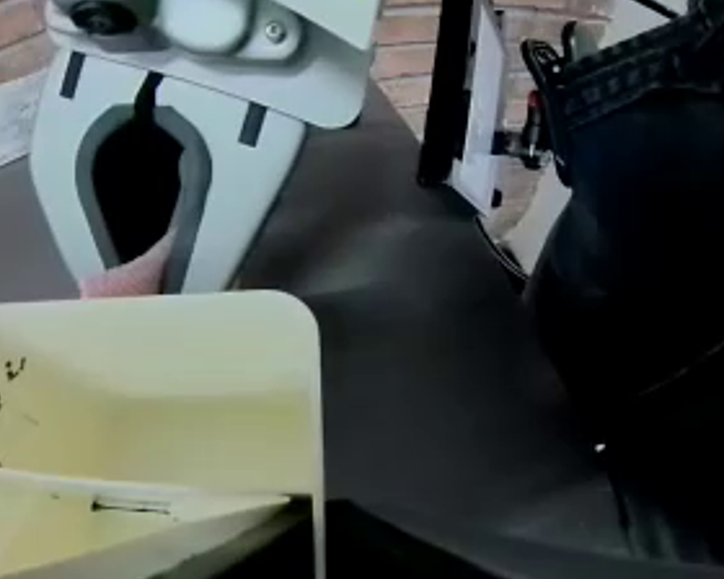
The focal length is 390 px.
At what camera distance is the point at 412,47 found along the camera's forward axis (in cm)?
57.4

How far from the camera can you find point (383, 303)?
9.36 inches

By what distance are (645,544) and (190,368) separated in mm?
236

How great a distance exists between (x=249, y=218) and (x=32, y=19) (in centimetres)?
53.3

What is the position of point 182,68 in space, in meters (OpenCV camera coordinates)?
(-0.054, -0.070, 0.104)

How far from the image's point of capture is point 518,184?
3.082 feet

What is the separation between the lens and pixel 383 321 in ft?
0.758

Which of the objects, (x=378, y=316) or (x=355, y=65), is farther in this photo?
(x=378, y=316)

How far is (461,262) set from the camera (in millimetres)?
259

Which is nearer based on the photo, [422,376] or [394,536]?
[394,536]

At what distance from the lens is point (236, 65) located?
106 mm

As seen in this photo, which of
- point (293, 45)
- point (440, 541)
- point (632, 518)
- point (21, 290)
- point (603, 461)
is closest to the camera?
point (440, 541)

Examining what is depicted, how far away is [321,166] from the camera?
0.994ft

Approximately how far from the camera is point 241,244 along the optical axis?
129 millimetres

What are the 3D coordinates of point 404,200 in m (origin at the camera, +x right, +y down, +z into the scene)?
(0.032, -0.066, 0.288)

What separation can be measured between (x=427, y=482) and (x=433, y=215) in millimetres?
179

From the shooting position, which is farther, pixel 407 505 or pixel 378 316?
pixel 378 316

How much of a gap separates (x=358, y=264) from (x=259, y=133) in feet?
0.468

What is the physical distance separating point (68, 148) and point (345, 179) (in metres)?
0.210

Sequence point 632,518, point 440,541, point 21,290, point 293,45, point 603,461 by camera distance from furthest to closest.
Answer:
point 21,290 > point 603,461 > point 632,518 > point 293,45 > point 440,541

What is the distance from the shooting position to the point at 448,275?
253 millimetres

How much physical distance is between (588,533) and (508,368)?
0.329ft

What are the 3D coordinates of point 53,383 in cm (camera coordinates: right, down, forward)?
(-12.4, 3.8, 12.6)
